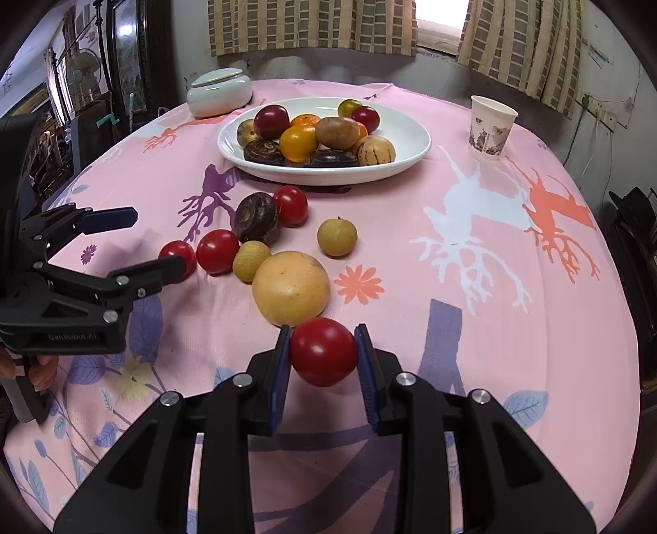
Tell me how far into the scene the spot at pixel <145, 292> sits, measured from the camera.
0.111 m.

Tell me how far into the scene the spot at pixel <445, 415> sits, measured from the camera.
0.064 m.

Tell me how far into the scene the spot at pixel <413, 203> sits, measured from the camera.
0.218 m.

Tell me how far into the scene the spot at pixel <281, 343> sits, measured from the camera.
0.103 m.

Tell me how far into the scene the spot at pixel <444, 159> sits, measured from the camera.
0.271 m.

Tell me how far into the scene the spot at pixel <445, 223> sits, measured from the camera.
0.201 m.

